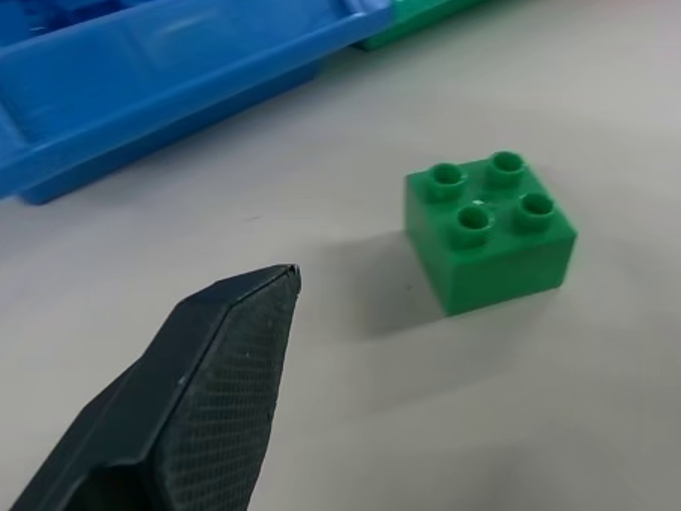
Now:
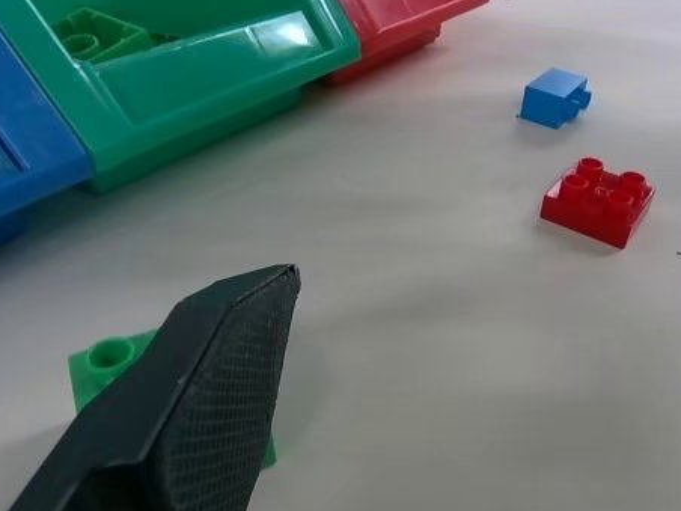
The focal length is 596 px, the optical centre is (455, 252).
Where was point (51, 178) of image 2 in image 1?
[368, 24]
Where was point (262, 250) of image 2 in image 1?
[519, 110]
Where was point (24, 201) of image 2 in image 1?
[349, 41]
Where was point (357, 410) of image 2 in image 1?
[628, 245]
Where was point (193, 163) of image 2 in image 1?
[440, 31]
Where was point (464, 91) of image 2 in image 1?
out of view
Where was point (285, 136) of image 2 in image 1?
[516, 13]
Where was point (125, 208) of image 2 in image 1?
[393, 64]
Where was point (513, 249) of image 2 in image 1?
out of view
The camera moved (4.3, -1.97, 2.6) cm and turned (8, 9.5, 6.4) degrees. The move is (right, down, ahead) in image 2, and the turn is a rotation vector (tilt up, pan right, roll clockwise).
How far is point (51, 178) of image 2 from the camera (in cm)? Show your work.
Match in image 1: (368, 24)
Lens distortion: small
Without the rotation = (368, 24) rotated by (-8, -9.5, -6.4) degrees = (249, 124)
Parallax in x = 249 - 51 = 198 px
Pixels from centre = 249 - 455 = -206 px
Depth = (focal length * move right - pixels from centre * move ahead) / parallax = (596 * 4.3 - (-206) * 2.6) / 198 = (2562.8 - (-535.6)) / 198 = 3098.4 / 198 = 15.6 cm
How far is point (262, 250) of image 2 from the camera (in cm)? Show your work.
Match in image 1: (519, 110)
Lens distortion: small
Without the rotation = (519, 110) rotated by (-8, -9.5, -6.4) degrees = (408, 195)
Parallax in x = 408 - 262 = 146 px
Pixels from centre = 408 - 455 = -47 px
Depth = (focal length * move right - pixels from centre * move ahead) / parallax = (596 * 4.3 - (-47) * 2.6) / 146 = (2562.8 - (-122.2)) / 146 = 2685 / 146 = 18.4 cm
